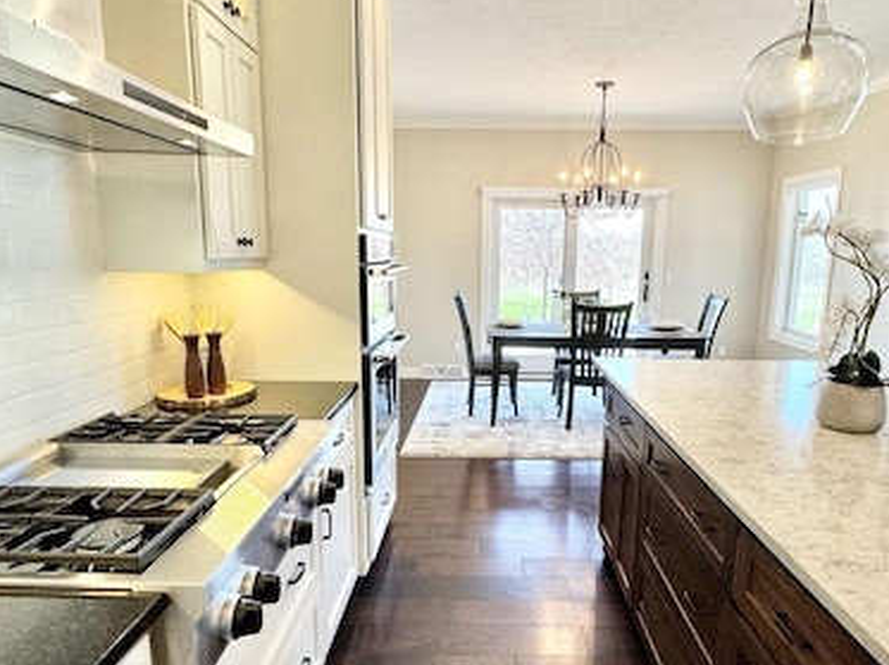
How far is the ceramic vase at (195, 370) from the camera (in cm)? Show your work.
Endpoints: (194, 333), (194, 399)
Physical span ≈ 22.0 cm
Span in the image = 399 − 333 = 66 px
Focal length ≈ 620 px
Distance = focal length × physical span ÷ span in the image = 620 × 22.0 ÷ 66 = 206.7 cm
